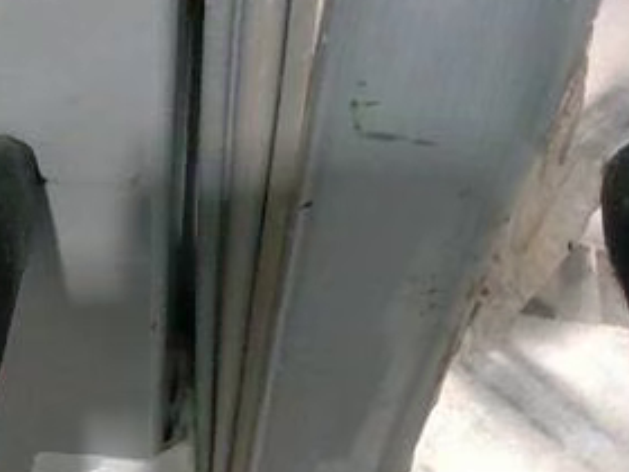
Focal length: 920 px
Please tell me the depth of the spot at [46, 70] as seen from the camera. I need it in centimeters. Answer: I'd estimate 10.0cm.
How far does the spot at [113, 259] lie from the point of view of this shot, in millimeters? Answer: Looks like 119mm.
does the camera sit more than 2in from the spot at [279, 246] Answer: yes
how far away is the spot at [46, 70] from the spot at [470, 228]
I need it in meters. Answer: The distance is about 0.058m.
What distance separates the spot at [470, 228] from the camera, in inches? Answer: I'd estimate 4.8in.
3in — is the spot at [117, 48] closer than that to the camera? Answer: no
